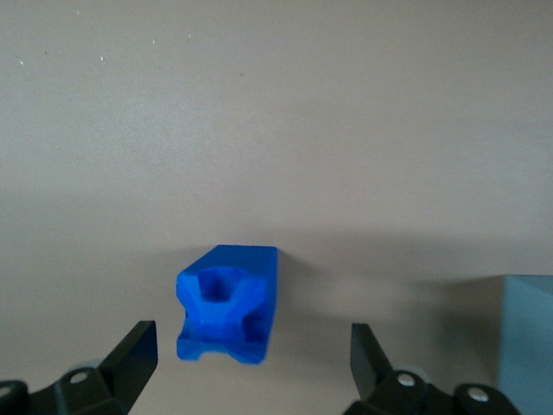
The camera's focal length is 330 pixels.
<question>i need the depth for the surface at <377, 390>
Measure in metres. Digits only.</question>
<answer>0.093</answer>
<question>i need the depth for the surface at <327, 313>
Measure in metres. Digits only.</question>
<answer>0.244</answer>
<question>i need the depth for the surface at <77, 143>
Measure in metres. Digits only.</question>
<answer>0.248</answer>
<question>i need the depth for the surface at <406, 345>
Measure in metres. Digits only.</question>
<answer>0.242</answer>
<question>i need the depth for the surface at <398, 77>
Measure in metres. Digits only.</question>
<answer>0.233</answer>
